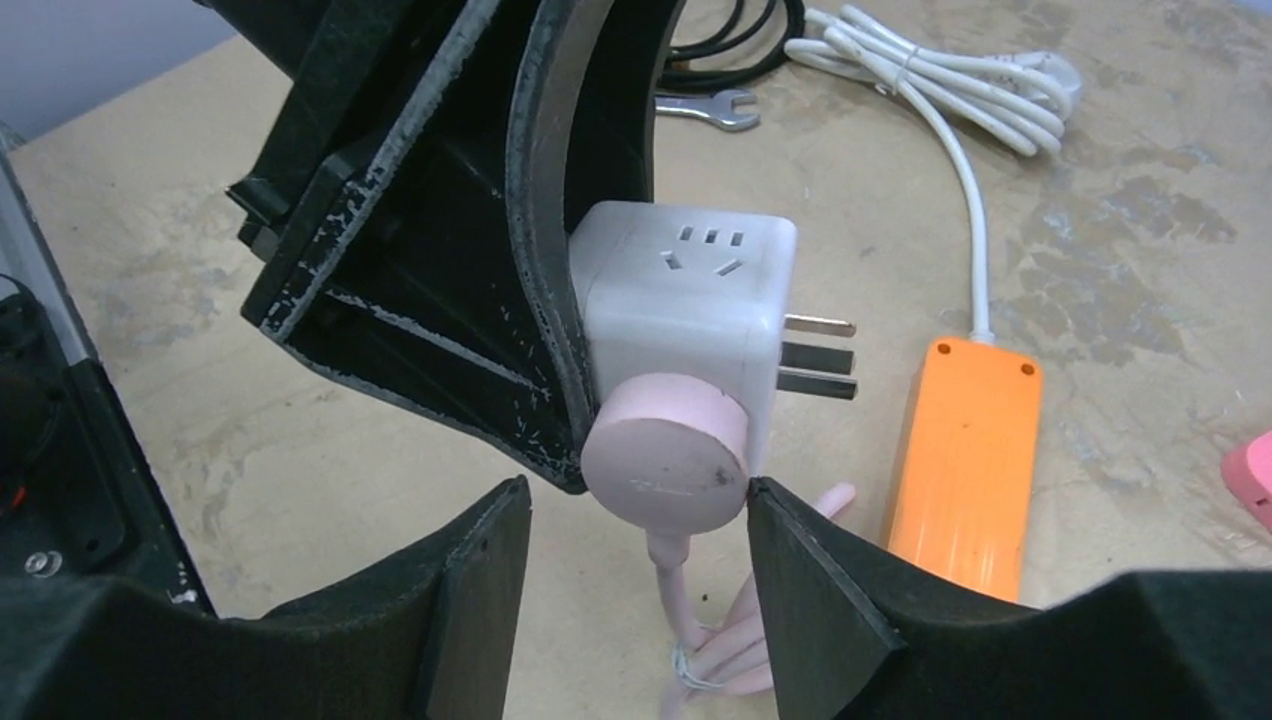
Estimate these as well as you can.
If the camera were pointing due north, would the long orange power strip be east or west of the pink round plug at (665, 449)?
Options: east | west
east
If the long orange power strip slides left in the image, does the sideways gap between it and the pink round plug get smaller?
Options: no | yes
yes
